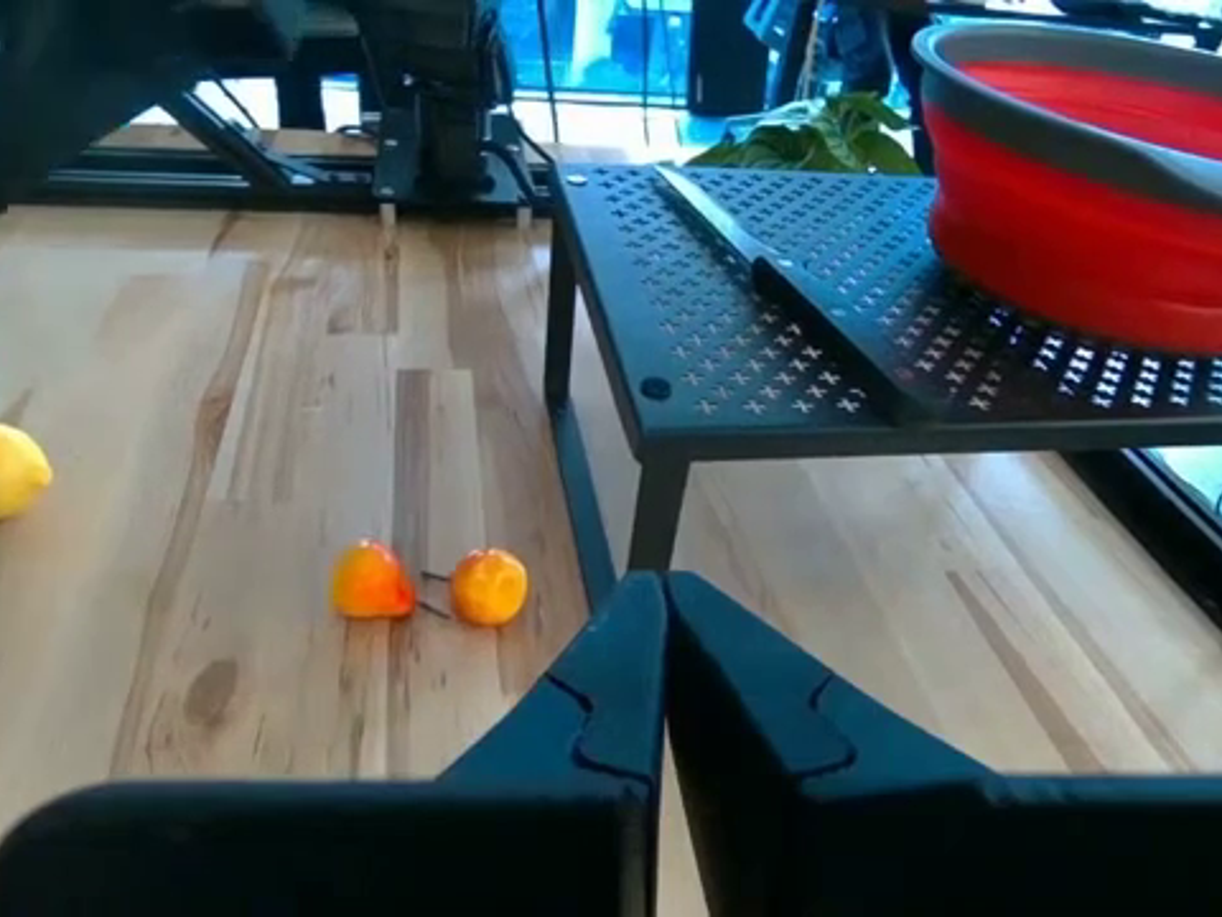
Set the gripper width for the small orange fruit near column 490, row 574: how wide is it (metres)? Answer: ~0.032 m
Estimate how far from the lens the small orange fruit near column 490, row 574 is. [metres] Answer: ~0.342 m
